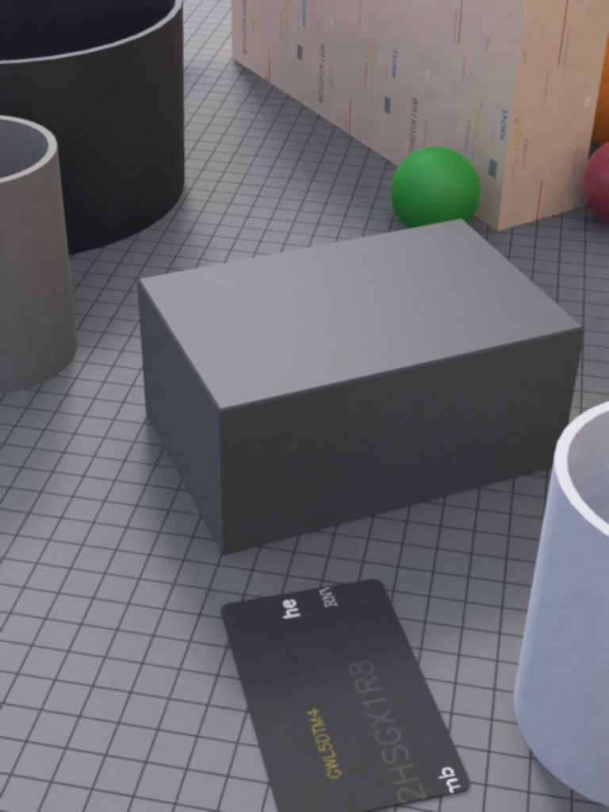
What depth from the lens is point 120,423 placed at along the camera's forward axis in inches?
18.96

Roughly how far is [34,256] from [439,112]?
0.245 metres

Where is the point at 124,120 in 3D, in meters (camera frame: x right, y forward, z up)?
(-0.081, 0.568, 0.129)

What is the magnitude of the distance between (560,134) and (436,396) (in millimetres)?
236

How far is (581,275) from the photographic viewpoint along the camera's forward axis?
0.581 meters

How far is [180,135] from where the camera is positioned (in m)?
0.621

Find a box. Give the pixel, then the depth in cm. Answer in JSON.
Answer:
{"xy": [353, 379], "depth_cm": 40.1}

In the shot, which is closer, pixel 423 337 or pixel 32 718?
pixel 32 718

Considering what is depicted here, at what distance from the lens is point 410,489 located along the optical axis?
0.439 m

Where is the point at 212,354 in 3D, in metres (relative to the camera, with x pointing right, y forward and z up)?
(-0.030, 0.411, 0.017)

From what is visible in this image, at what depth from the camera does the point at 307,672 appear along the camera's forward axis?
0.380m

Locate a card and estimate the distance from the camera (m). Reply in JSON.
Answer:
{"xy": [340, 701], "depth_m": 0.371}

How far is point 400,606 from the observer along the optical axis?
404mm

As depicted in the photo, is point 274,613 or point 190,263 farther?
point 190,263

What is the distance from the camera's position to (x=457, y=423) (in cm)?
43.0

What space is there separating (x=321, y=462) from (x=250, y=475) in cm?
2.5

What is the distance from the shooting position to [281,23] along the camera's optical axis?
2.402ft

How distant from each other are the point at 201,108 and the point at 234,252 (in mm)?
175

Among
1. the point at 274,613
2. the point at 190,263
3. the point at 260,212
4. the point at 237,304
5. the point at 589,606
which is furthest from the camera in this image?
the point at 260,212
